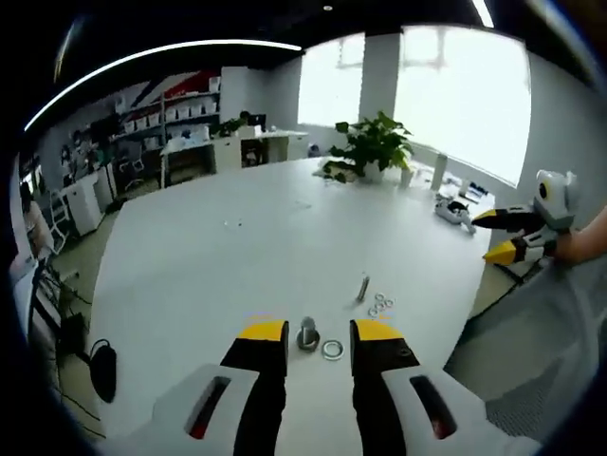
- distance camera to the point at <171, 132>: 3423 mm
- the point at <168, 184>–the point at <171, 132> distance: 2036 mm
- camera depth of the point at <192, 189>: 794 mm
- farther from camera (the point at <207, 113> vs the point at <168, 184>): the point at <207, 113>
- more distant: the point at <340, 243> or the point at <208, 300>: the point at <340, 243>
